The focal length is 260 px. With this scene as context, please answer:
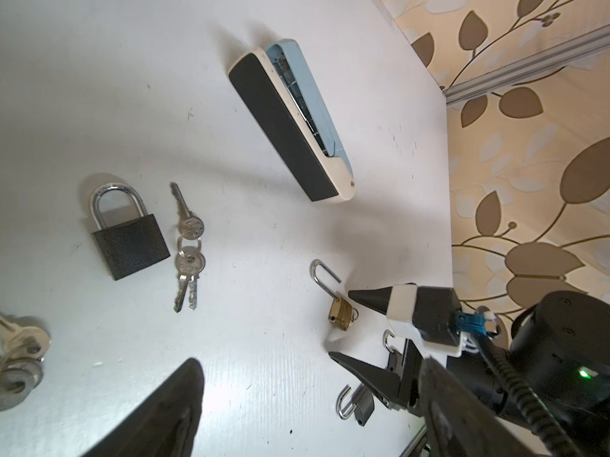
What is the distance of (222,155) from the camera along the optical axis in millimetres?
210

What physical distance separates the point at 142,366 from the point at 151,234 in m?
0.078

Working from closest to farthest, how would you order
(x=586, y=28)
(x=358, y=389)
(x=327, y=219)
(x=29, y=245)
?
(x=29, y=245)
(x=327, y=219)
(x=358, y=389)
(x=586, y=28)

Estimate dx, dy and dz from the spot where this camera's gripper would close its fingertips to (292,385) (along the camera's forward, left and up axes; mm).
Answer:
(155, 14, -93)

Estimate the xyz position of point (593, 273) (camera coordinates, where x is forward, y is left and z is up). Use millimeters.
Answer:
(520, -614, -90)

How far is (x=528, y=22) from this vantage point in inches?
19.88

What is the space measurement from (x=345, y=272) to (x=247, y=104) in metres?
0.206

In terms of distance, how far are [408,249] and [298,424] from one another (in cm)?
32.2

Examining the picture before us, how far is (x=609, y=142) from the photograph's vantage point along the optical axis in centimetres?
51.7

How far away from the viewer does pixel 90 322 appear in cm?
14.8

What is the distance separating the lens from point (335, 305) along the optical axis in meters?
0.296

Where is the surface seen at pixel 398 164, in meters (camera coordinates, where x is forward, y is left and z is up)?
(0.448, -0.167, 0.106)

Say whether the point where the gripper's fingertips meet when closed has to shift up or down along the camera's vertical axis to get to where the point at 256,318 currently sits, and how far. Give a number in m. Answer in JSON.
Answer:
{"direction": "down", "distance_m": 0.023}

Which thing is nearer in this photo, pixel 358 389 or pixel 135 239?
pixel 135 239

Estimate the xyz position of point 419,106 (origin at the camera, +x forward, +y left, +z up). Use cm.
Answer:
(54.1, -24.9, 24.6)

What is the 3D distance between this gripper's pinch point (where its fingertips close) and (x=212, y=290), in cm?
12.7

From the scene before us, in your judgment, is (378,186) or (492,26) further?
(492,26)

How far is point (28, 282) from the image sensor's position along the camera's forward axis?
5.21 inches

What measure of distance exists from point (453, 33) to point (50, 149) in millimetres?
699

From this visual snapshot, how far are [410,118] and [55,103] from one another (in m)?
0.516

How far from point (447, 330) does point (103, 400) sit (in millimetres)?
213

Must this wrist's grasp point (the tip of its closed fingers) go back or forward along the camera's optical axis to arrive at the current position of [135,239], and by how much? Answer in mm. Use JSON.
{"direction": "forward", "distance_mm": 62}

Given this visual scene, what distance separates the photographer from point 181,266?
0.181 meters

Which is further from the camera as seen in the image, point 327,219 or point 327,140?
point 327,219

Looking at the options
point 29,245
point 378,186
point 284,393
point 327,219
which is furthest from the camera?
point 378,186

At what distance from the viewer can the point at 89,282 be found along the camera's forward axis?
5.85 inches

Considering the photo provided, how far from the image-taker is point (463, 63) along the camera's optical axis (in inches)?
24.34
